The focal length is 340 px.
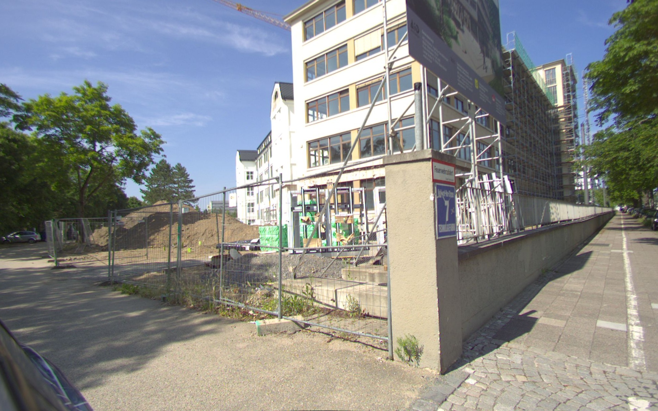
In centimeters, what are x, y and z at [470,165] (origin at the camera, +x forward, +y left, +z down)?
(3160, -1349, -347)

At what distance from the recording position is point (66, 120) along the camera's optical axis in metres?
26.0

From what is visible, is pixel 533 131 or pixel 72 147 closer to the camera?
pixel 72 147

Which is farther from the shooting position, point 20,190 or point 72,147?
point 20,190

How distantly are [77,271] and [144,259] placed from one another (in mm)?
3587

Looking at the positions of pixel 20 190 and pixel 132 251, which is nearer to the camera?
pixel 132 251

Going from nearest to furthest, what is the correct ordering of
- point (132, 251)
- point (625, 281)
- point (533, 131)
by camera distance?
point (625, 281)
point (132, 251)
point (533, 131)

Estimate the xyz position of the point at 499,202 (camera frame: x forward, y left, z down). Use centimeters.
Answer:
(545, -280, -3)

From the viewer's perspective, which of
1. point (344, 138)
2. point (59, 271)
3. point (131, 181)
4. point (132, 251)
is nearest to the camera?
point (59, 271)

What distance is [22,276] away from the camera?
39.6 feet

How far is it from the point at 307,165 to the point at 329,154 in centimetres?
515

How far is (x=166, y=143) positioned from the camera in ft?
86.6

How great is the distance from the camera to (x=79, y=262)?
16676mm

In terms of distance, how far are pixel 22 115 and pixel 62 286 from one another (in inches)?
776

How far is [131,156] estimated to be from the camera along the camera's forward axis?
23252 mm

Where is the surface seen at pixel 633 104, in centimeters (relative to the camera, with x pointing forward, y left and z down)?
(1243, -1126, -353)

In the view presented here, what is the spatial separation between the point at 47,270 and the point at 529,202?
17.1 meters

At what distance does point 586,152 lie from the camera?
21.4 meters

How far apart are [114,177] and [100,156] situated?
599 centimetres

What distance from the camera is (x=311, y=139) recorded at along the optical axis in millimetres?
31890

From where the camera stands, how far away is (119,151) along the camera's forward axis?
884 inches

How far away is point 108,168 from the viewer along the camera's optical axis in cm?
2623

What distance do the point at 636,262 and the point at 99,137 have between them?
2790 cm
